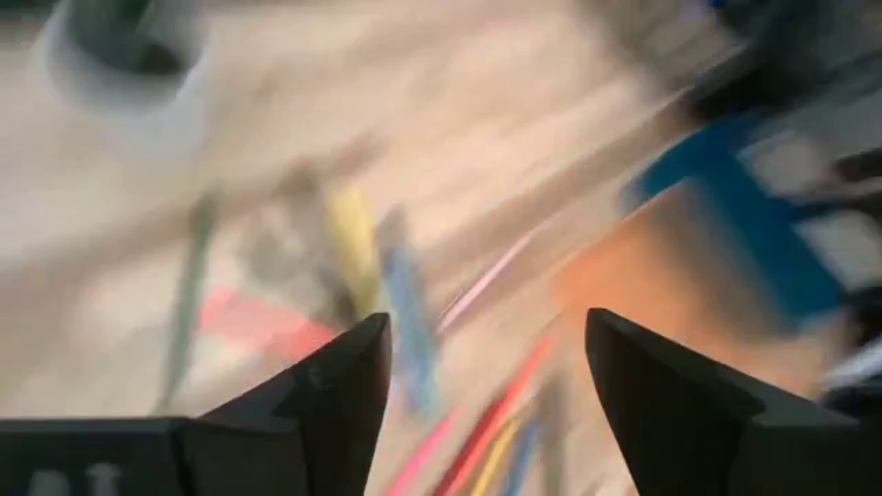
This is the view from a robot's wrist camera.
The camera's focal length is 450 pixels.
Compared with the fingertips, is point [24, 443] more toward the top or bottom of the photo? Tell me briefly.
Point [24, 443] is nearer the bottom of the photo than the fingertips.
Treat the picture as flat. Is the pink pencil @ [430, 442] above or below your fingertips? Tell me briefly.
The pink pencil @ [430, 442] appears below the fingertips in the picture.
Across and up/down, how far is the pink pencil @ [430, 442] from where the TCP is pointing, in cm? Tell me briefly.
Adjust 2.2 centimetres left and 20.6 centimetres down.
